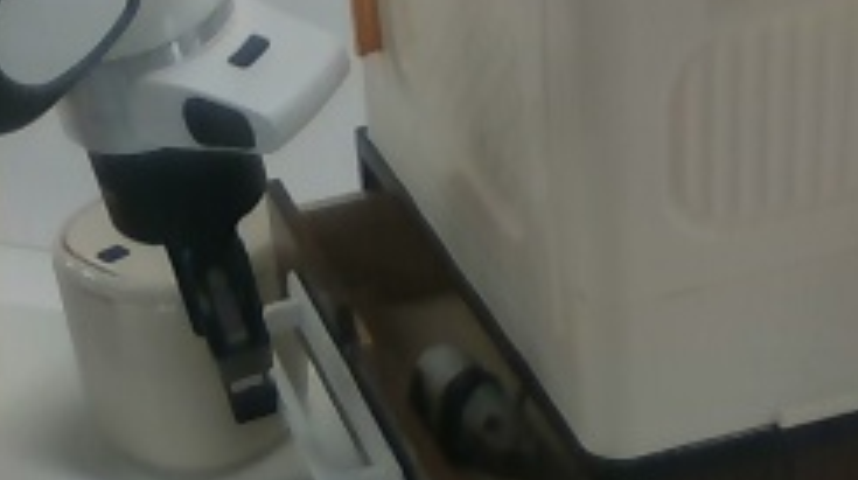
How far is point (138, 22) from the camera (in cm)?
85.8
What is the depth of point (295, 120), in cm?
86.4
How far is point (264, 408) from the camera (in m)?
1.023
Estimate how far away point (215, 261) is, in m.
0.939
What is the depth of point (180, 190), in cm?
91.6
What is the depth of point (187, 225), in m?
0.927
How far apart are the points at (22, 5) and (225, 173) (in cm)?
16.4
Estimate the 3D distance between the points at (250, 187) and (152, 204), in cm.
4.5
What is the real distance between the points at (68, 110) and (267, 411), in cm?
20.1
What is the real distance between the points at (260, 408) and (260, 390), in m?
0.010
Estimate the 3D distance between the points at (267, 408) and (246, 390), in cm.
1.6
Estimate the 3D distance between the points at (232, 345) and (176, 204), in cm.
6.8
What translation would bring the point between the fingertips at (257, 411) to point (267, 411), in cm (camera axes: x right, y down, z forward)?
0.5, 0.0, -1.3
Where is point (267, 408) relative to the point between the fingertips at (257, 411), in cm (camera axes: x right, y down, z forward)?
0.5, -0.2, -1.6
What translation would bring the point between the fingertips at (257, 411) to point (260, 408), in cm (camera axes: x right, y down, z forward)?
0.1, -0.2, -1.7
